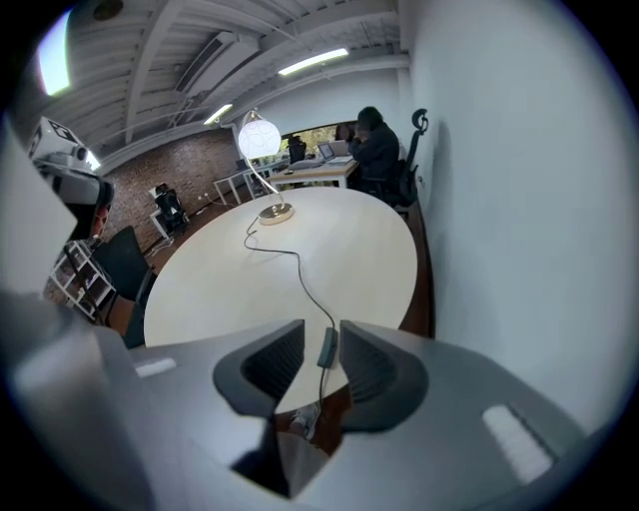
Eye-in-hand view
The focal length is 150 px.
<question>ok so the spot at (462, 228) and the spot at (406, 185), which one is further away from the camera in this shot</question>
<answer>the spot at (406, 185)</answer>
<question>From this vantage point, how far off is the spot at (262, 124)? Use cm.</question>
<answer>~35.3 cm</answer>
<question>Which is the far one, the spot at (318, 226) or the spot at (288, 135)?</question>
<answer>the spot at (288, 135)</answer>
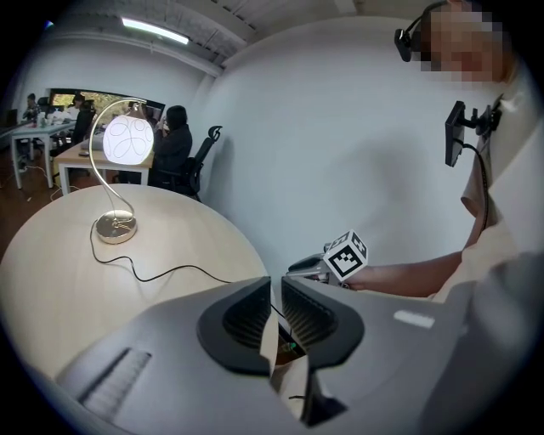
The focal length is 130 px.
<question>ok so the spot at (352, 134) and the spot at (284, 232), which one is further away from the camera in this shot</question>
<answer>the spot at (284, 232)</answer>
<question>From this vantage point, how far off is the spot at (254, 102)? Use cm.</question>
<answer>~102.3 cm</answer>
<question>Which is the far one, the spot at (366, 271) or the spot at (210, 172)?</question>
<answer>the spot at (210, 172)</answer>
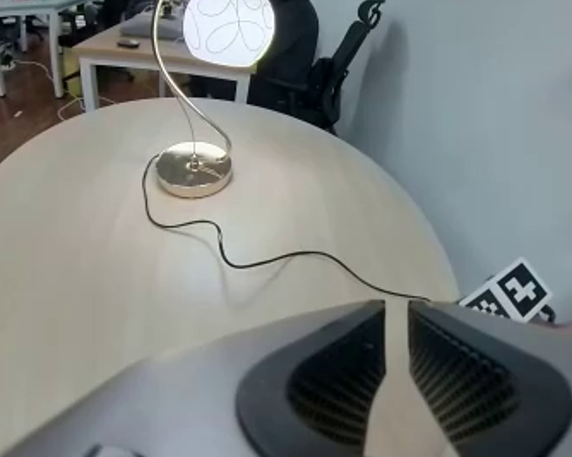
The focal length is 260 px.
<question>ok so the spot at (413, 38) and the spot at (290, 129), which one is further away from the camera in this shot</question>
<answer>the spot at (413, 38)</answer>
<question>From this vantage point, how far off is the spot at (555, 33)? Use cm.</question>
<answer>~30.6 cm</answer>
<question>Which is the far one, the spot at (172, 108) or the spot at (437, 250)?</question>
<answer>the spot at (172, 108)</answer>
